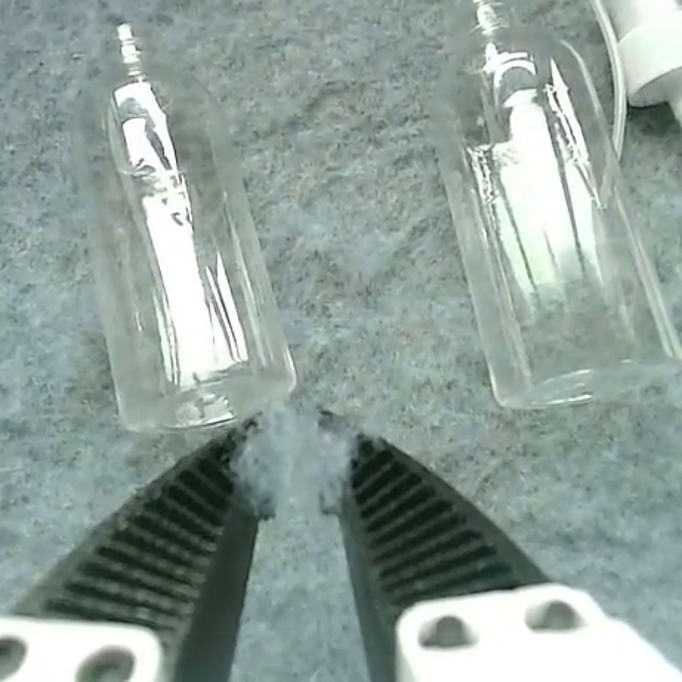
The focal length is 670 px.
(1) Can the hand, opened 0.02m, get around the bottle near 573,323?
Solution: no
